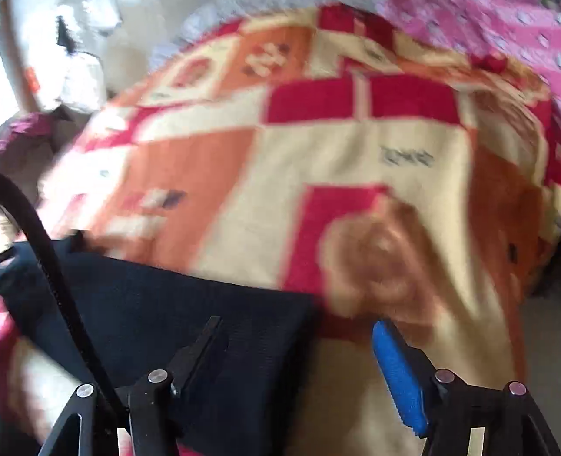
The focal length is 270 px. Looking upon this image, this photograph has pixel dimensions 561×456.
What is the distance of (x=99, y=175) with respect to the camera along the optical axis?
415 mm

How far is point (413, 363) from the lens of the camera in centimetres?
7.3

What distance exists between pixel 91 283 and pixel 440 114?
41.1 cm

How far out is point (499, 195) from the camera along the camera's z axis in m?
0.203

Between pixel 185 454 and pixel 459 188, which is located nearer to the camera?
pixel 185 454

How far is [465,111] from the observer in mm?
248

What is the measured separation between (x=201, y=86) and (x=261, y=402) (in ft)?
2.602

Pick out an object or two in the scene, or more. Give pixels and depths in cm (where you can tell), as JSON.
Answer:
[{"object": "pants", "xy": [154, 307], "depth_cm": 17.2}, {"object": "black cable", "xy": [33, 224]}]

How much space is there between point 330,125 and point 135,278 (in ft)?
0.851

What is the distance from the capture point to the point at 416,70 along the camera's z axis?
0.571 meters

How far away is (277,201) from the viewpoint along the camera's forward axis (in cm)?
25.9

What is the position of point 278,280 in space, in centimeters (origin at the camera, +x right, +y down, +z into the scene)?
(-0.2, 3.8, 19.1)

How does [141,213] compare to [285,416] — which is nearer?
[285,416]

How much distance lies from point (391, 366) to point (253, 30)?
966 mm

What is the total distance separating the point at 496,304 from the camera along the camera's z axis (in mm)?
128

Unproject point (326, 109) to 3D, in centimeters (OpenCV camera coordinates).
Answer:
(5.4, -14.8, 30.7)

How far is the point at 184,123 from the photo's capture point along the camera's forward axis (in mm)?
380

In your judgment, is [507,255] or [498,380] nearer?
[498,380]
